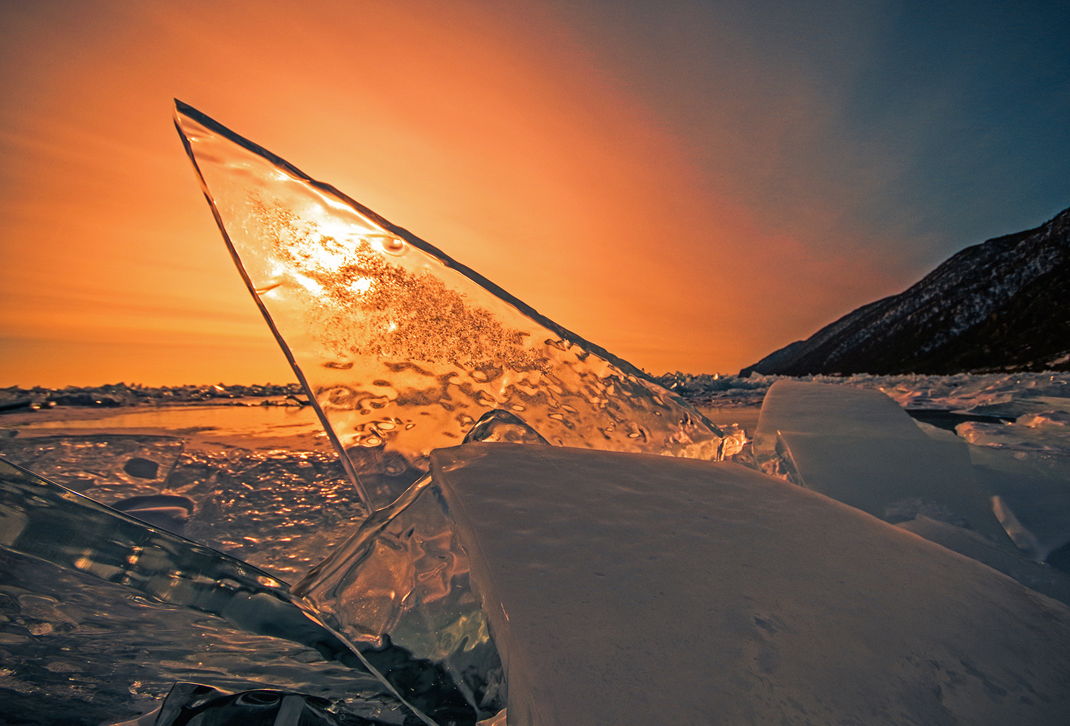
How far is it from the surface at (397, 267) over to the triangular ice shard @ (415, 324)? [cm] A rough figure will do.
Straight-line distance, the surface at (397, 267) to the triangular ice shard @ (415, 324): 9cm.
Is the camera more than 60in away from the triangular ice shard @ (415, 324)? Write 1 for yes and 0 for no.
0
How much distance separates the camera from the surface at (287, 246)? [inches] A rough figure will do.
From the viewpoint of this photo, the surface at (287, 246) is 30in away.
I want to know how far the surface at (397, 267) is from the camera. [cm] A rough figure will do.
The surface at (397, 267) appears at a camera distance of 81cm.
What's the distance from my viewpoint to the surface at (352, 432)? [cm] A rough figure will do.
Looking through the camera, the surface at (352, 432) is about 77cm away.
